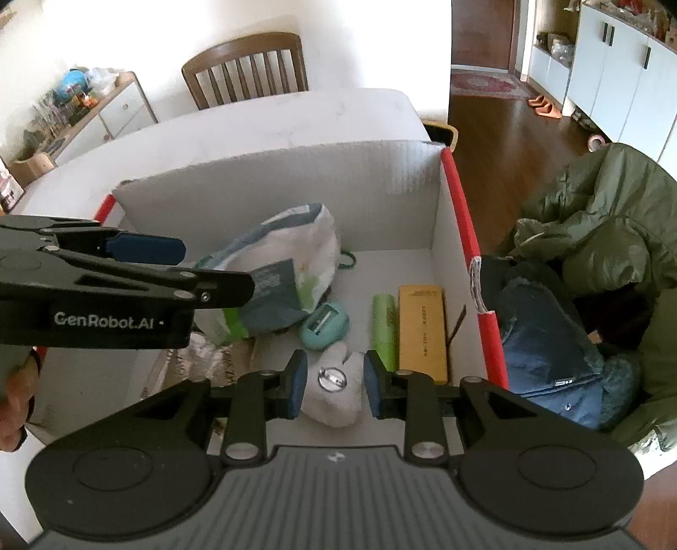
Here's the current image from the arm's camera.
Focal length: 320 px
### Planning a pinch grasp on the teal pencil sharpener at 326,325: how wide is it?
Around 3.7 cm.

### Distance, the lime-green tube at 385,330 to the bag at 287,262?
Around 8.4 cm.

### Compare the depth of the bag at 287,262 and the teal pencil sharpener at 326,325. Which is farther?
The teal pencil sharpener.

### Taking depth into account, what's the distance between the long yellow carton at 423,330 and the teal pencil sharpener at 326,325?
Around 6.8 cm.

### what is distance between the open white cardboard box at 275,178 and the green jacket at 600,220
Around 51.4 cm.

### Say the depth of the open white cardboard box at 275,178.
Around 21.8 cm.

